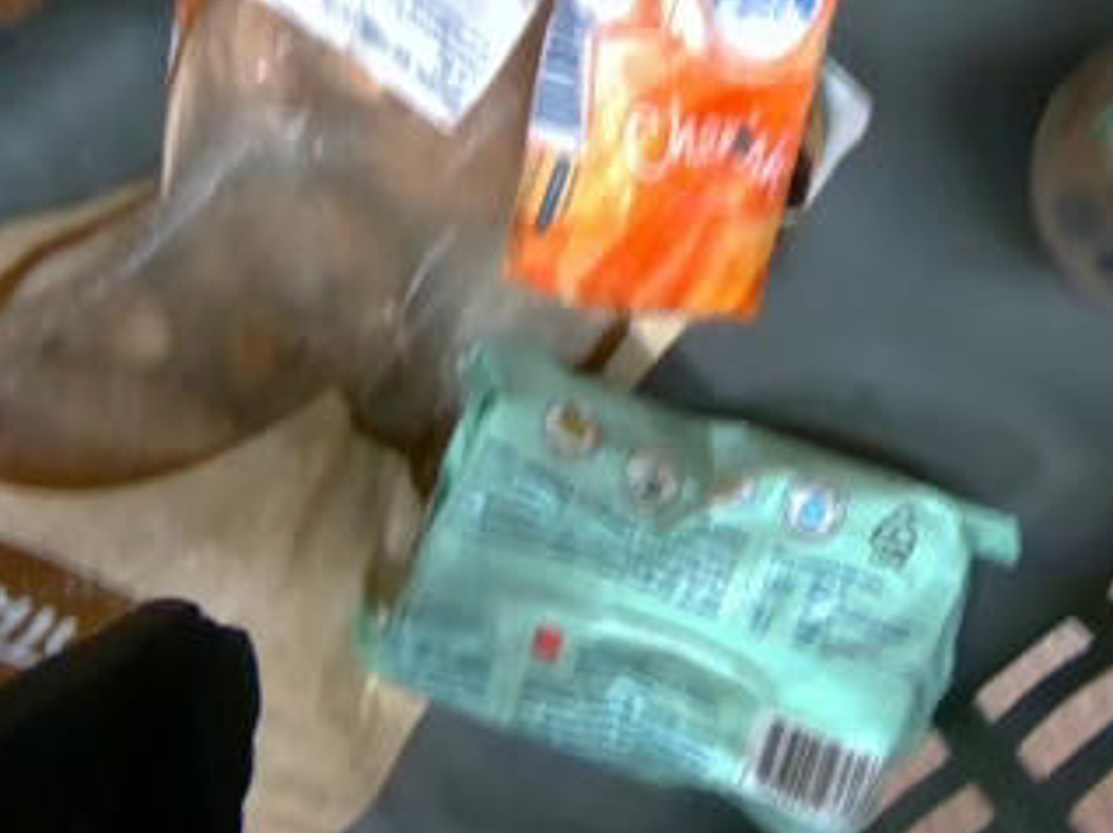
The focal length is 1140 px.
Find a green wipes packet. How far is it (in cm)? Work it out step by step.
Position in the image: (680, 610)
Opposite edges: (440, 493), (937, 702)
Span in the image = sqrt((937 - 440)^2 + (702 - 493)^2) = 539 px
True span ≈ 10.6 cm
Depth = focal length * true span / span in the image = 1140 * 10.6 / 539 = 22.4 cm
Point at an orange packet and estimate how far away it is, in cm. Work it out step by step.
Position in the image: (687, 36)
Opposite edges: (539, 82), (799, 142)
Span in the image = sqrt((799 - 539)^2 + (142 - 82)^2) = 267 px
True span ≈ 5.1 cm
Depth = focal length * true span / span in the image = 1140 * 5.1 / 267 = 21.8 cm
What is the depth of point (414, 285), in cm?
22.7
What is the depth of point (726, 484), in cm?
22.7
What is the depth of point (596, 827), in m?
0.254
